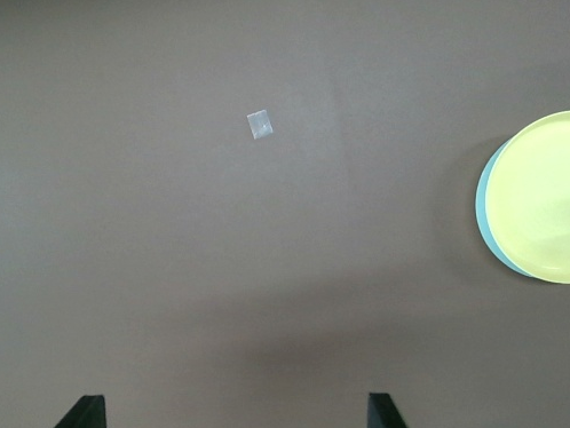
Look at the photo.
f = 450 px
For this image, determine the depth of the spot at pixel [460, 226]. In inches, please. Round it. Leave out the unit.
21
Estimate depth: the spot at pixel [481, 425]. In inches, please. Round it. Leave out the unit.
21
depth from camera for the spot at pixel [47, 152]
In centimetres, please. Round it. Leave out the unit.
55
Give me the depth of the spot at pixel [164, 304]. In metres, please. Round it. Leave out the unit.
0.55
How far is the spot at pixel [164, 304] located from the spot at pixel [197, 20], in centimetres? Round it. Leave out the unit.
35
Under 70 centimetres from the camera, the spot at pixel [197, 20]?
Yes
